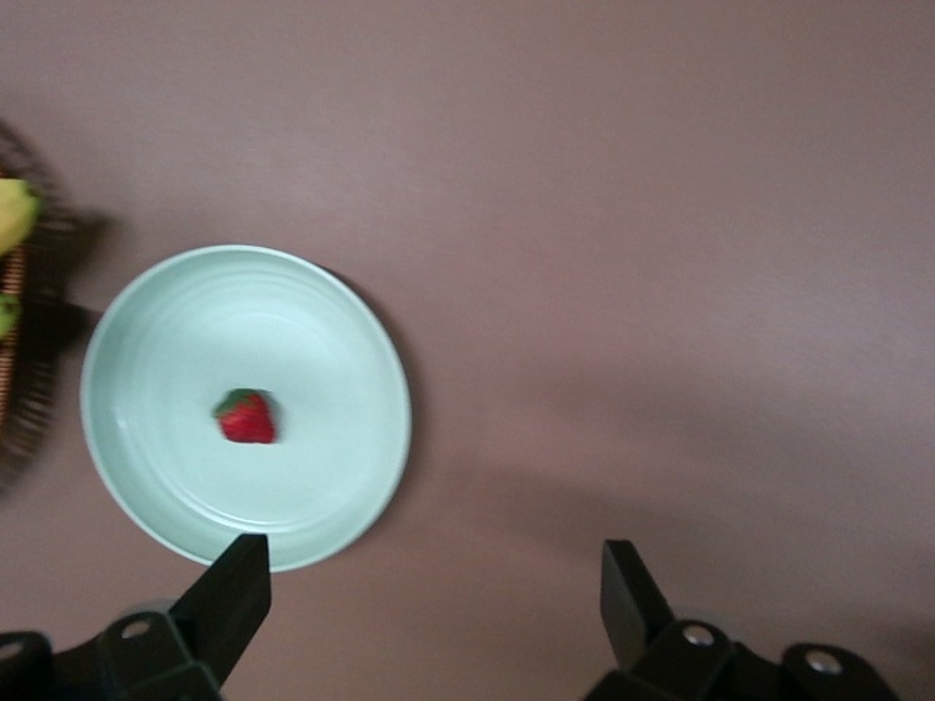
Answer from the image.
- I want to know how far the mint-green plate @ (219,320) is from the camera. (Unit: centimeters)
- 34.9 centimeters
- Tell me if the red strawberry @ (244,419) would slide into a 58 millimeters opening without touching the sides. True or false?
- true
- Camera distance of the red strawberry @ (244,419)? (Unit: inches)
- 12.9 inches
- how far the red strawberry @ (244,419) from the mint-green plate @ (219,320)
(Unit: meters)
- 0.067 meters
